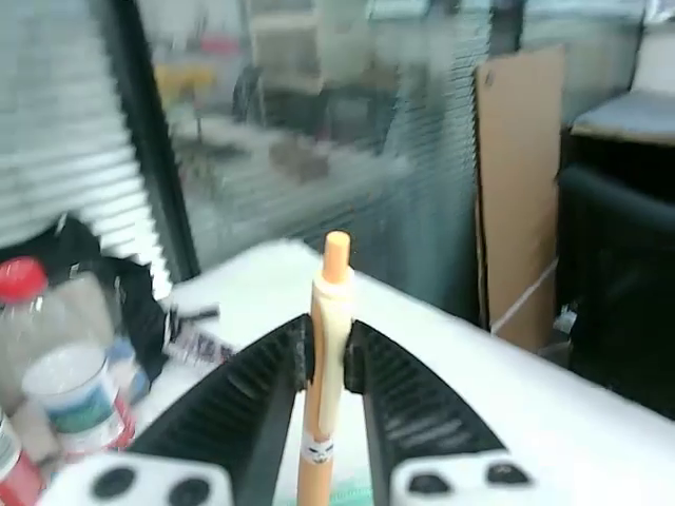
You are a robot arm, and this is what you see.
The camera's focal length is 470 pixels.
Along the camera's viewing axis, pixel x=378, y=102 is 92.6 centimeters out.
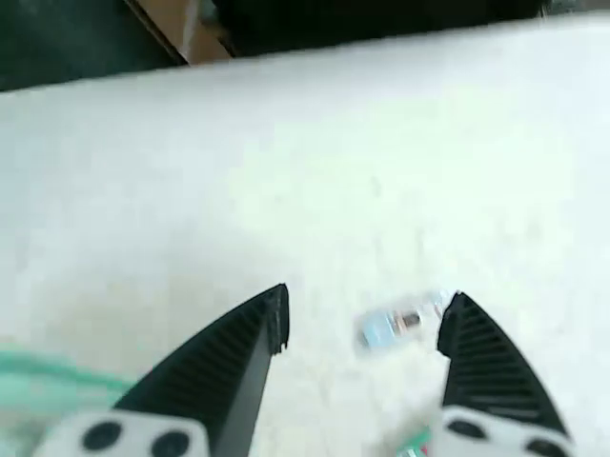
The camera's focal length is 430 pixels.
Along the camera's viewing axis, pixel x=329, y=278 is 31.4 centimeters out.
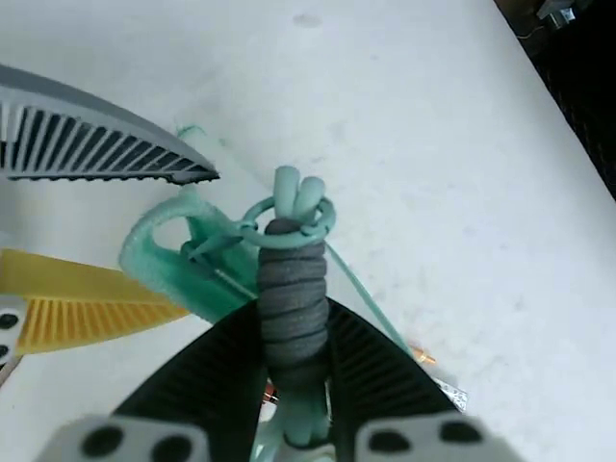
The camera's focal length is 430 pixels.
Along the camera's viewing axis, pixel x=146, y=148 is 12.8 centimeters out.
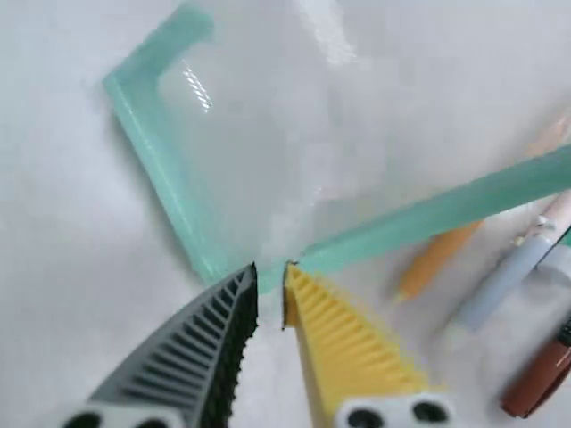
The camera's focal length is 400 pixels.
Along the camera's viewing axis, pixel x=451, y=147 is 21.7 centimeters out.
